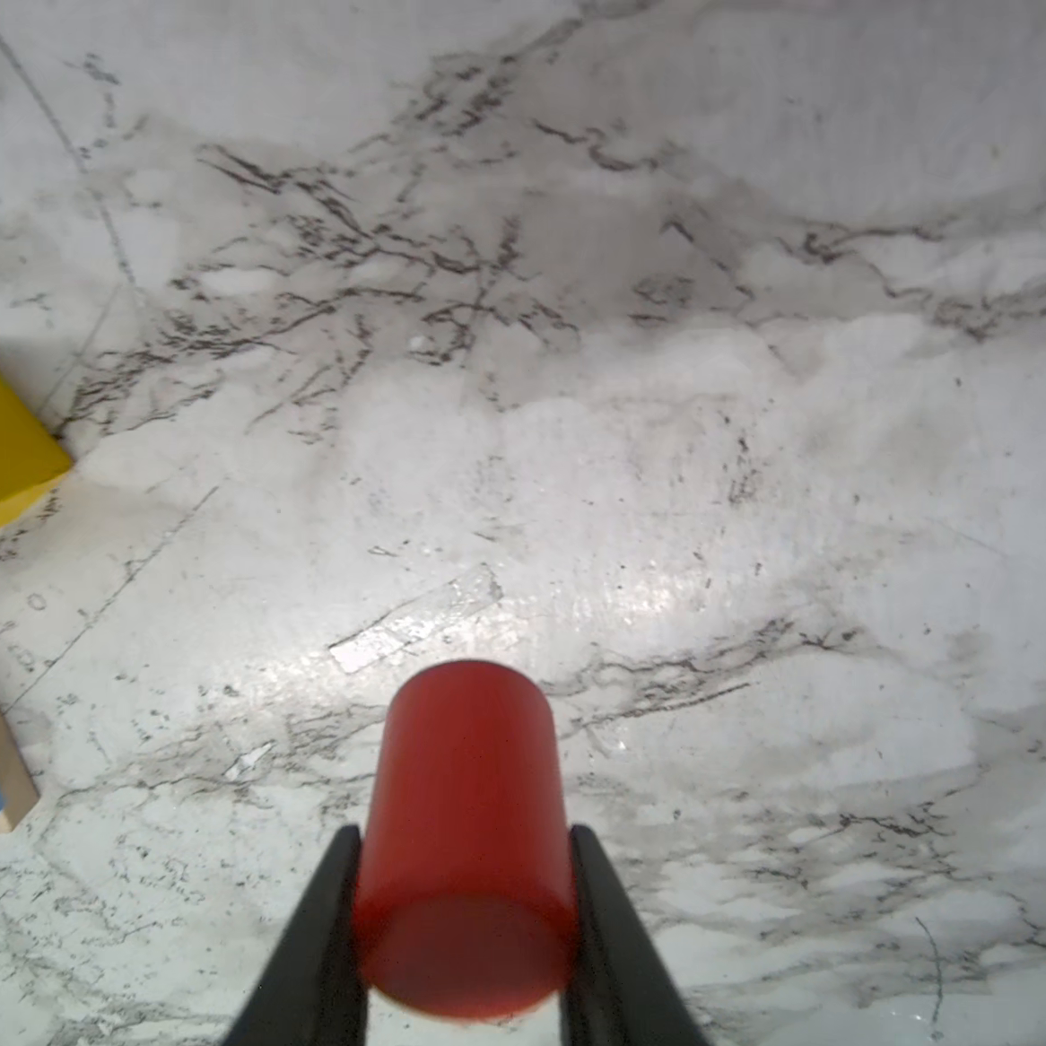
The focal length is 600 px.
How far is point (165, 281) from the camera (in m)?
0.155
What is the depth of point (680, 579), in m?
0.173
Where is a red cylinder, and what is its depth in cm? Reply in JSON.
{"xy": [466, 887], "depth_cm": 7.0}
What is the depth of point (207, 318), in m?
0.157
